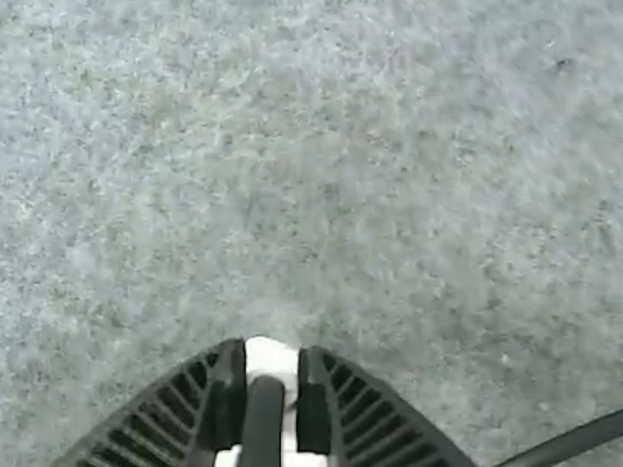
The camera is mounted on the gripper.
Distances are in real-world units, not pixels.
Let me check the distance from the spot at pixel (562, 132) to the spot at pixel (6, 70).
200 mm
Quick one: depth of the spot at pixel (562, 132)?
217 mm
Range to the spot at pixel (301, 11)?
247 mm
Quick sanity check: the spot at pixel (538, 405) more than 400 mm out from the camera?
no
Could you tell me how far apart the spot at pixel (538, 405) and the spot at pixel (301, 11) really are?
152 mm
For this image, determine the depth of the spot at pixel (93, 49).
256 mm
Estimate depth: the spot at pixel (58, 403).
218 mm
